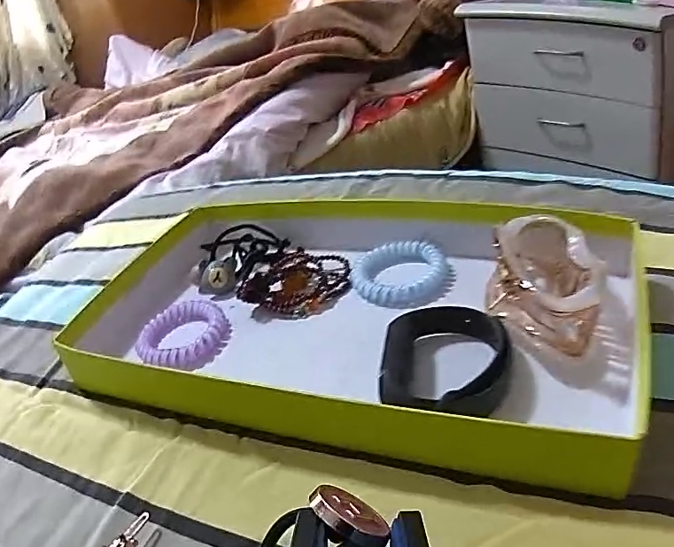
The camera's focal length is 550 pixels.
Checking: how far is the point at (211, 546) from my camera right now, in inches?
7.0 in
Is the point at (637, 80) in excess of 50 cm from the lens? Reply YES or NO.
YES
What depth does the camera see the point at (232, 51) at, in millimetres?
1377 mm
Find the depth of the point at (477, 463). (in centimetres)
17.5 cm
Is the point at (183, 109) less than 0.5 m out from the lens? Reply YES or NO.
NO
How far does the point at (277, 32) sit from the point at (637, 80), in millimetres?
849 mm
